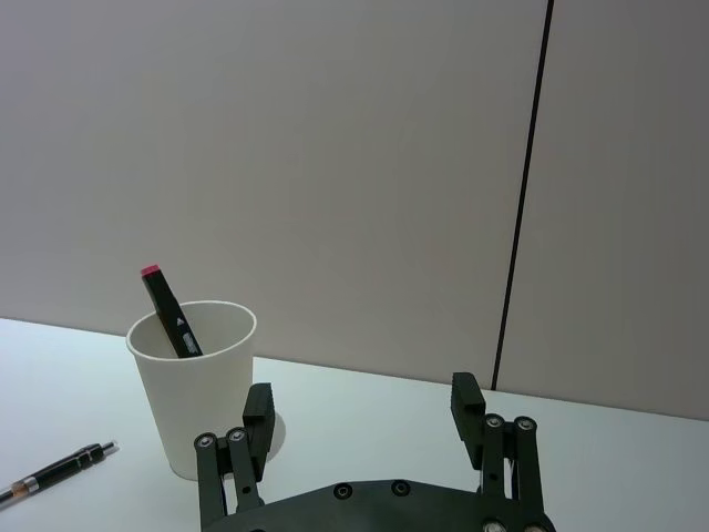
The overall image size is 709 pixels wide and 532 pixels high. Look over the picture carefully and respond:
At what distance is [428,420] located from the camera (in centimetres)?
39.1

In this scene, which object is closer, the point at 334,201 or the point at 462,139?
the point at 462,139

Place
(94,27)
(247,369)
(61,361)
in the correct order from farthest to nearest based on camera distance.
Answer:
(61,361) → (94,27) → (247,369)

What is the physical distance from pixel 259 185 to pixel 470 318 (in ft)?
0.780

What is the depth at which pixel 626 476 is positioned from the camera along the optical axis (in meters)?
0.335

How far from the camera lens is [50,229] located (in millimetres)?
496

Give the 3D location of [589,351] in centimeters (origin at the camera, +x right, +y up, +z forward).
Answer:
(21.9, -7.8, 39.7)

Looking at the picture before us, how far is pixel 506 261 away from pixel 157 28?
14.70 inches

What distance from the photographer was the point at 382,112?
367 millimetres

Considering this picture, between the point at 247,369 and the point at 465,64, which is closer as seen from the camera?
the point at 247,369

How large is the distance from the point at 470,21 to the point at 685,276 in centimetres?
26.7

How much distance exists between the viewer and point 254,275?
456 millimetres

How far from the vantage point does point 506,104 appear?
341 millimetres

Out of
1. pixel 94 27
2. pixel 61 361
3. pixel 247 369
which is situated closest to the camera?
pixel 247 369

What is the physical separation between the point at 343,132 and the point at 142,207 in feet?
0.769

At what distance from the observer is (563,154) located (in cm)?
34.4

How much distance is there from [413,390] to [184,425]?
0.733 feet

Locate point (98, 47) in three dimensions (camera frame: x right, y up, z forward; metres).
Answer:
(-0.237, 0.205, 0.404)

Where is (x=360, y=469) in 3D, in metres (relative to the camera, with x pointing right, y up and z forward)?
(0.007, -0.159, 0.341)

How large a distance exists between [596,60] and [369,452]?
347 mm

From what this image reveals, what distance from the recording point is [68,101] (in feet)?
1.414

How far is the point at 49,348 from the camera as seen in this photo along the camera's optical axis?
1.600 feet

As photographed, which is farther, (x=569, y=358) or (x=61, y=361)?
(x=61, y=361)
